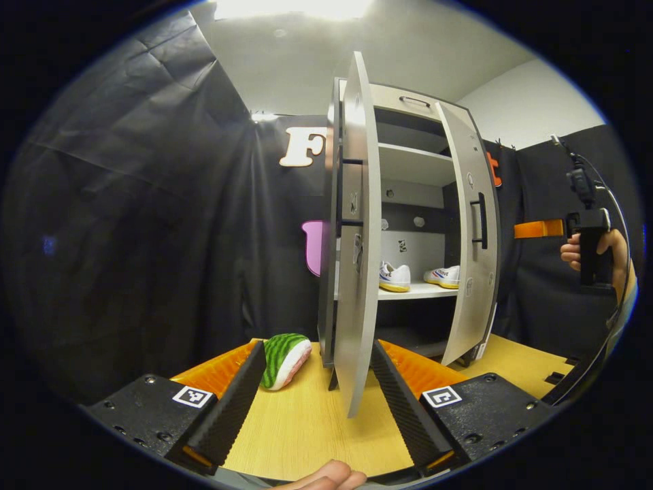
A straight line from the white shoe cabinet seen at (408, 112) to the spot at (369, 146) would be 0.475 m long.
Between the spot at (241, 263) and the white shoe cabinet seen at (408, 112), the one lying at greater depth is the spot at (241, 263).
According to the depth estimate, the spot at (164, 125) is 0.354 m from the camera.
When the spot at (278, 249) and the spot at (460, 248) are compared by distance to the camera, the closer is the spot at (460, 248).
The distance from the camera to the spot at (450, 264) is 0.768 m.
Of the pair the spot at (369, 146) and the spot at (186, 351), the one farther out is the spot at (186, 351).
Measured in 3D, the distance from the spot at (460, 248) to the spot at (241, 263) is 0.994 m.
